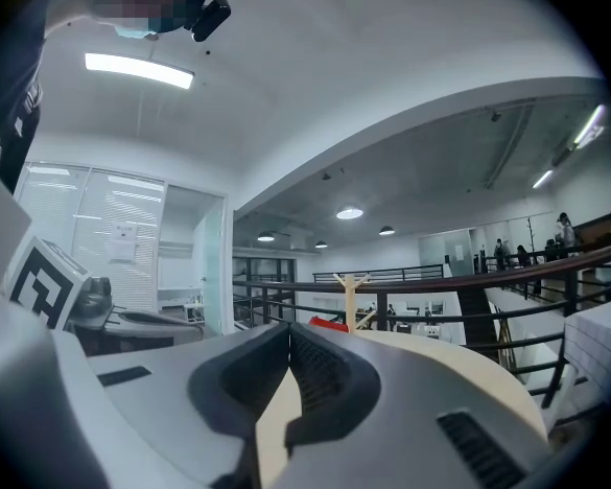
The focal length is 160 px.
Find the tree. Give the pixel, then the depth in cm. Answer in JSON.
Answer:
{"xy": [352, 296], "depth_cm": 33.0}

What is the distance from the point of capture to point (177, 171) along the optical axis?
64.90 inches

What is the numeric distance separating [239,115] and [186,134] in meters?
0.86

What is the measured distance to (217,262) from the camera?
2.04 metres

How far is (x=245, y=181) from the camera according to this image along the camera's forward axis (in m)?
2.15

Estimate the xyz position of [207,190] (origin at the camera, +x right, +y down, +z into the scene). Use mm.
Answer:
(-1388, -775, 1936)

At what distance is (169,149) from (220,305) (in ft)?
7.68

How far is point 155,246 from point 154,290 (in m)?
0.54

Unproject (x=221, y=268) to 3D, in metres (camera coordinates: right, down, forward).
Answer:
(-1.142, 0.324, 1.971)

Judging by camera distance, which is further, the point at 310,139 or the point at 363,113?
the point at 310,139

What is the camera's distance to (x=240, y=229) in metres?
4.63

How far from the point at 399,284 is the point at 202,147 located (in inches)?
115.33

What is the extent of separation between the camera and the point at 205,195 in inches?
77.96

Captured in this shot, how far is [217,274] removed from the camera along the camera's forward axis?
2.02m

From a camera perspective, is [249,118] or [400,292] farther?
[249,118]

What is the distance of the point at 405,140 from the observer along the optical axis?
2.33 meters

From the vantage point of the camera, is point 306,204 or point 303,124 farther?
point 306,204

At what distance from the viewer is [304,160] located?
4.537 ft
